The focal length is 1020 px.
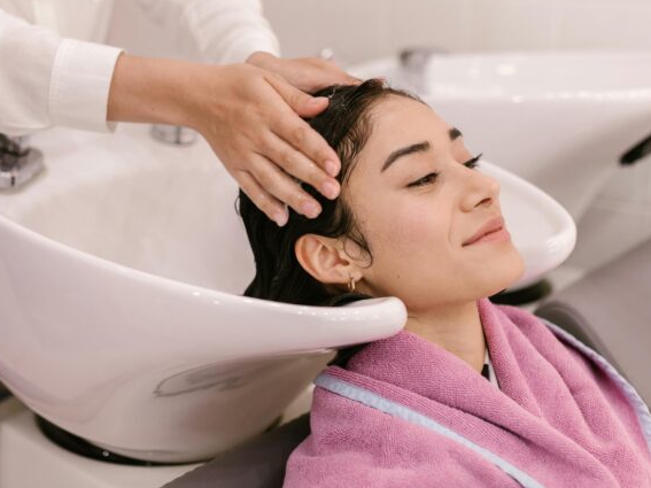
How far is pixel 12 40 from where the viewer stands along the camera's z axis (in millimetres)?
994

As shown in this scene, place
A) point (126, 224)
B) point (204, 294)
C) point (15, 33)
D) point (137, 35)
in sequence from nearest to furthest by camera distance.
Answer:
point (204, 294) → point (15, 33) → point (126, 224) → point (137, 35)

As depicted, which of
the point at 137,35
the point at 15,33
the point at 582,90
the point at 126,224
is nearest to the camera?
the point at 15,33

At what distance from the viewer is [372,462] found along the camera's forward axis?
89 cm

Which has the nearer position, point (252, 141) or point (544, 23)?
point (252, 141)

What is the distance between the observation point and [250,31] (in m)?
1.25

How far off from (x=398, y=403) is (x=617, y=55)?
3.20 ft

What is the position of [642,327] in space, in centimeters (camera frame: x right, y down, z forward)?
(40, 11, 136)

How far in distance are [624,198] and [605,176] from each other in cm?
24

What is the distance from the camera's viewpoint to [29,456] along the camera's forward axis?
48.3 inches

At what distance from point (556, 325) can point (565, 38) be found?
68cm

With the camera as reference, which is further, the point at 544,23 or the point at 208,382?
the point at 544,23

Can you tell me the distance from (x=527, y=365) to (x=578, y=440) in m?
0.09

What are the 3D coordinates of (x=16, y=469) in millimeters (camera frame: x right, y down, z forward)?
(-386, 282, 1254)

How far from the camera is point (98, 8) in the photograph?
4.17ft

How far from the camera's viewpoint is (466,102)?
56.3 inches

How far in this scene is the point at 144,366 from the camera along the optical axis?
2.97 feet

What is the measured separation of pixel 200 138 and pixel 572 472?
0.64 metres

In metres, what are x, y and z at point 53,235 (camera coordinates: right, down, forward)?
(-0.32, -0.01, 1.17)

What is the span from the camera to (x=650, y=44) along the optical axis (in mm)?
1729

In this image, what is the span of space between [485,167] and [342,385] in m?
0.38

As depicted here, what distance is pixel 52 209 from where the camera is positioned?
1.17m

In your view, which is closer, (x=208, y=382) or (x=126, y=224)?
(x=208, y=382)
